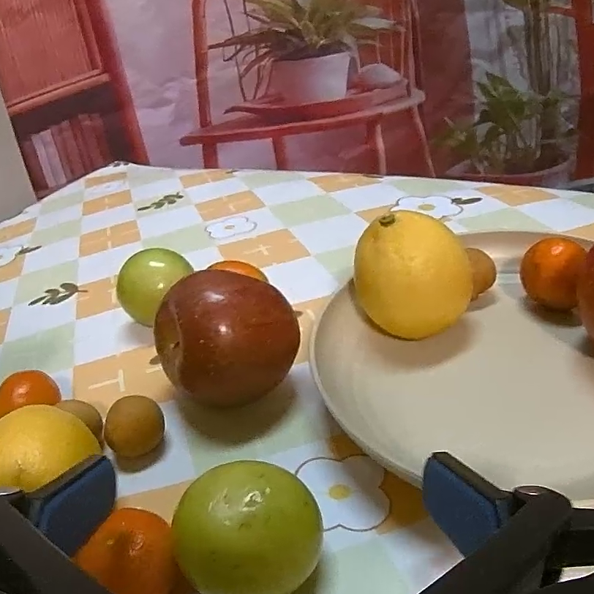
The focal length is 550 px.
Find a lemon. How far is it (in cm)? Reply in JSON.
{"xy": [411, 274], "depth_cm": 23.0}
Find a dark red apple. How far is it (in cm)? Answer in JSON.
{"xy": [226, 336], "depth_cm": 21.9}
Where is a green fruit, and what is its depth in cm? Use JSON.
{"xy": [248, 532], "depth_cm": 14.8}
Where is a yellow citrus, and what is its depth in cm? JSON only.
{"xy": [31, 450], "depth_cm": 16.9}
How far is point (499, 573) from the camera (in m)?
0.07
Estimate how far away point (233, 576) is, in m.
0.15
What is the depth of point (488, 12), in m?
0.87
